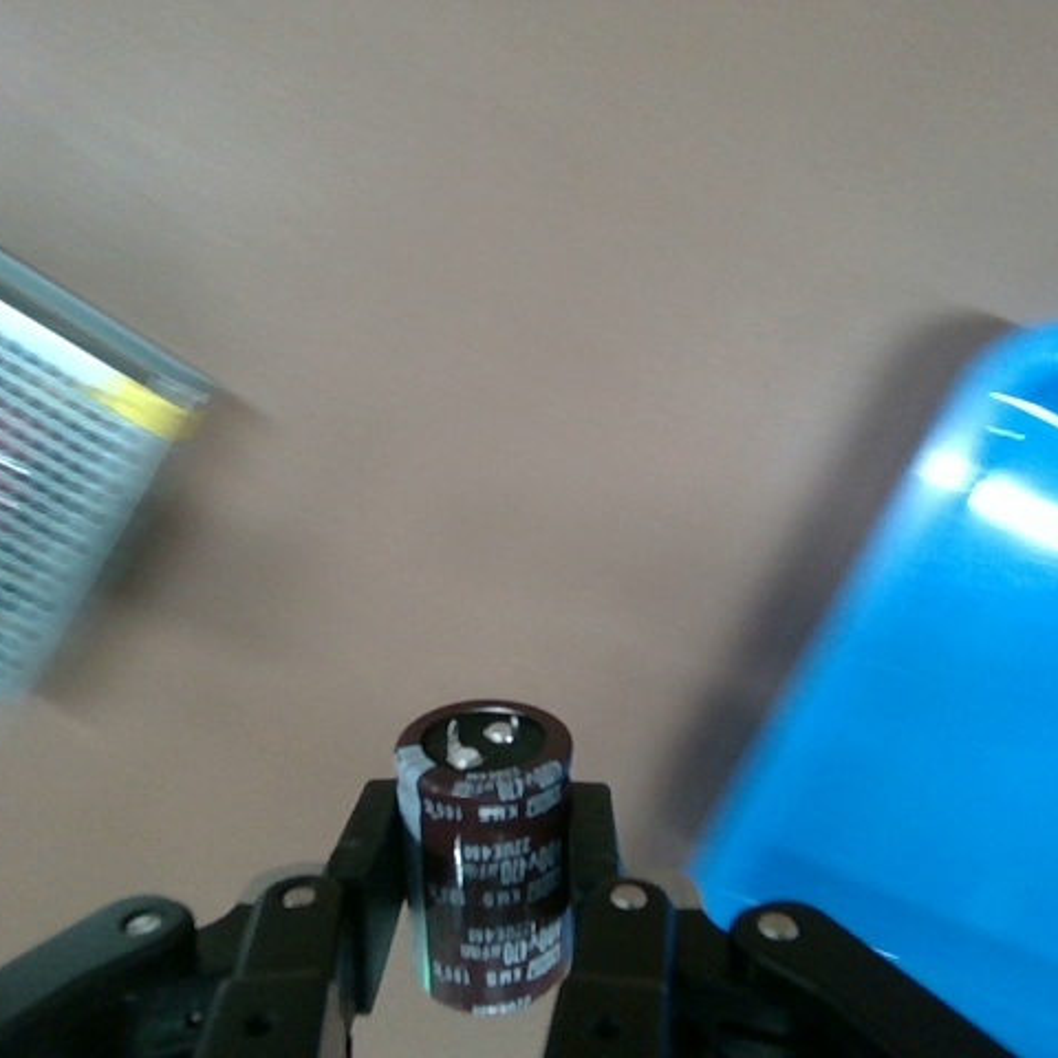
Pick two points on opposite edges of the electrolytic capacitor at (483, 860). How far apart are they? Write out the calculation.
Physical size ≈ 5.3 cm
Edge pixels: (483, 702), (483, 1015)
Size in pixels = 1015 - 702 = 313 px
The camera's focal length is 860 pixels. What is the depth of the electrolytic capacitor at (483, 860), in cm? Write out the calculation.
Distance = focal length * physical size / size in pixels = 860 * 5.3 / 313 = 14.6 cm
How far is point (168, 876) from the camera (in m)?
0.316
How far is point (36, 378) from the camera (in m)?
0.241
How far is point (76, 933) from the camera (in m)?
0.108
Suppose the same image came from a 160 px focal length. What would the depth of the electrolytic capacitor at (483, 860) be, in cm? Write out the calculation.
Distance = focal length * physical size / size in pixels = 160 * 5.3 / 313 = 2.7 cm
